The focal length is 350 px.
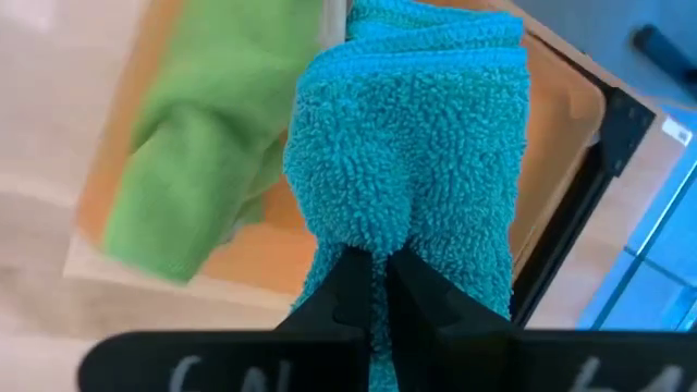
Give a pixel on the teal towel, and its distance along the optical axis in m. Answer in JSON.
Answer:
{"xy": [419, 163], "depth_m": 0.100}

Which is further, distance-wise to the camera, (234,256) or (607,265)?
(607,265)

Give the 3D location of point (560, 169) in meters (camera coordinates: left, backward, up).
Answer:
(-0.160, -0.271, 0.021)

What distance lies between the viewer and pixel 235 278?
0.854 feet

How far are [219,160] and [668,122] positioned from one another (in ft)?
1.292

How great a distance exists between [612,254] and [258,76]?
39.6 cm

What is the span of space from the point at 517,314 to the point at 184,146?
0.326 metres

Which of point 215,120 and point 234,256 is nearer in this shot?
point 215,120

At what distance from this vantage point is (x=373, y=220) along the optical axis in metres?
0.094

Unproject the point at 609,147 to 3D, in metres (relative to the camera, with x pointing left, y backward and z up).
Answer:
(-0.217, -0.296, 0.041)

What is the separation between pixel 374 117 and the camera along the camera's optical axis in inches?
3.86

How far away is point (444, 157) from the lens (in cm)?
9.9

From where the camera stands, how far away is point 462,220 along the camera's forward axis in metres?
0.101

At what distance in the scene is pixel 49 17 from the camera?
0.587 ft

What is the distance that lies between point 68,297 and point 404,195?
0.246 meters

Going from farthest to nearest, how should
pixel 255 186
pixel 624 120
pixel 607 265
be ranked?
pixel 607 265 > pixel 624 120 > pixel 255 186

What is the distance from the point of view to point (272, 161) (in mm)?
200

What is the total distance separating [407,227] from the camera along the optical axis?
0.097 m
